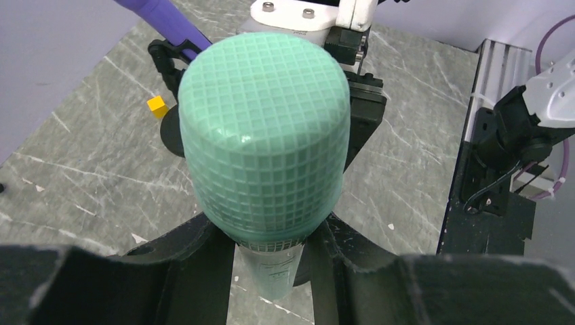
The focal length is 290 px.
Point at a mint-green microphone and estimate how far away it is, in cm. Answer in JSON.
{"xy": [264, 95], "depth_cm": 6.1}
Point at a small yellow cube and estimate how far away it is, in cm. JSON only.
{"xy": [156, 104], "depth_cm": 51.3}
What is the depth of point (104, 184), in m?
0.476
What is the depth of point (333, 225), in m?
0.098
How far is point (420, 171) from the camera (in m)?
0.489
